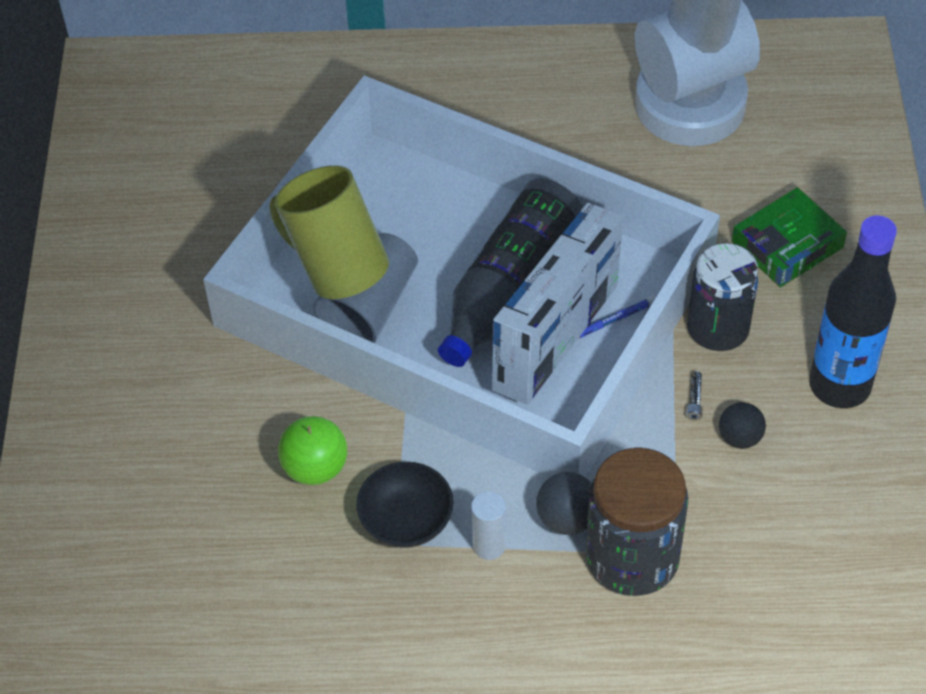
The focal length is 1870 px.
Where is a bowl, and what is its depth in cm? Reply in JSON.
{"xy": [404, 504], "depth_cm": 170.8}
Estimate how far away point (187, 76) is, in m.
2.034
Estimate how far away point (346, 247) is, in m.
1.724
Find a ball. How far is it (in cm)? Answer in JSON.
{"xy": [564, 502], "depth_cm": 164.9}
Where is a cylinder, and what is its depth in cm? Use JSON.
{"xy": [488, 525], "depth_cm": 162.8}
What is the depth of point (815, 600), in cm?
164.6
